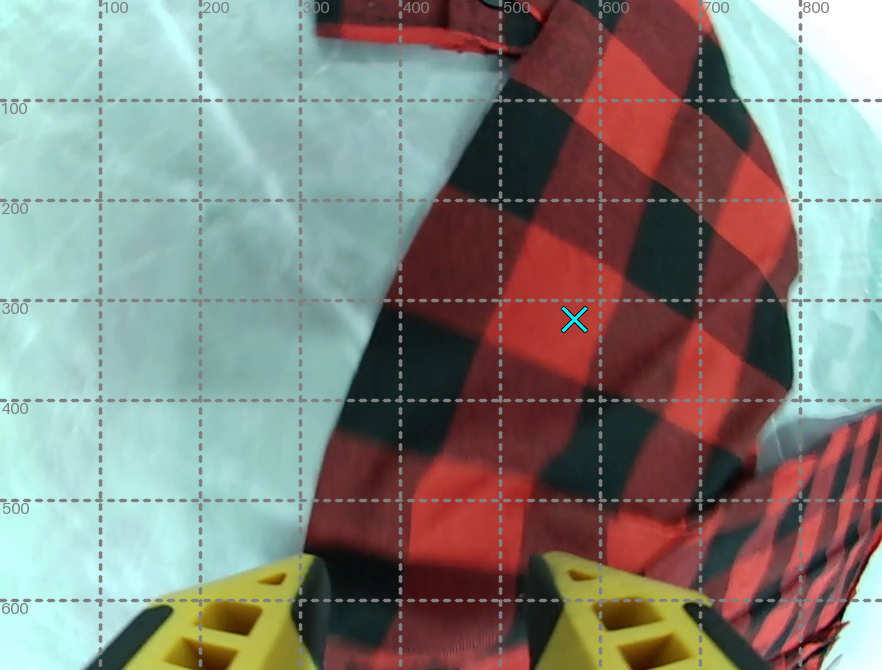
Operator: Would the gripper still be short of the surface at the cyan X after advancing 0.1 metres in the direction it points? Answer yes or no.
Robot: No.
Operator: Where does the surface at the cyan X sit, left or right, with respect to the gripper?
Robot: right
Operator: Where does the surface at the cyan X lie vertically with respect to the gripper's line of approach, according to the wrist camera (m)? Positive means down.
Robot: -0.026
